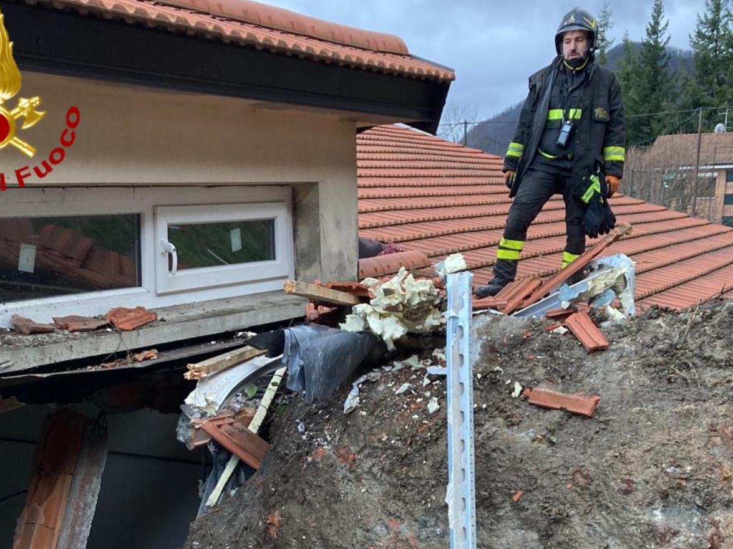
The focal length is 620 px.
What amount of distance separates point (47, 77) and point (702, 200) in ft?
88.5

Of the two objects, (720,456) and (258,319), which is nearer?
(720,456)

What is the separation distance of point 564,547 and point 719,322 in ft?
4.28

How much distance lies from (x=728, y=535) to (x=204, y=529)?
2370 mm

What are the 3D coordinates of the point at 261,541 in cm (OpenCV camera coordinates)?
(-50, 127, 295)

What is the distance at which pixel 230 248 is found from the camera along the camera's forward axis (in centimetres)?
401

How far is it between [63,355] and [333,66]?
2.19m

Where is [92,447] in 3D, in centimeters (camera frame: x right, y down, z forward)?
(-175, 110, 392)

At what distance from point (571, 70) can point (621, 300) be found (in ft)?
5.21

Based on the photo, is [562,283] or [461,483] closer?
[461,483]

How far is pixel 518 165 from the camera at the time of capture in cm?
447

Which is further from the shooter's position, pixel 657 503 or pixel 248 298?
pixel 248 298

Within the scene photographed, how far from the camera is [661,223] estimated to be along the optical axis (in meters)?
9.31

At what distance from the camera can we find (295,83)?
3.54 metres

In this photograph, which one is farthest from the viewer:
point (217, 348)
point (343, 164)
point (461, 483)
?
point (343, 164)

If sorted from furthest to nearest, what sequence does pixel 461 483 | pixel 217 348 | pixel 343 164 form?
pixel 343 164 → pixel 217 348 → pixel 461 483

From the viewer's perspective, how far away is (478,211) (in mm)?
7472

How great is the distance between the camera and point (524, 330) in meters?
3.24

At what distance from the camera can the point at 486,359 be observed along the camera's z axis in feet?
10.2

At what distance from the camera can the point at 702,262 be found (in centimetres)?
756

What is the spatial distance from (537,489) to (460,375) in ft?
2.07

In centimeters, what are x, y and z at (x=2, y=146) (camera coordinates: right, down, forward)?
(-164, -58, 274)

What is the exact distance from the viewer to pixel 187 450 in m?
5.03
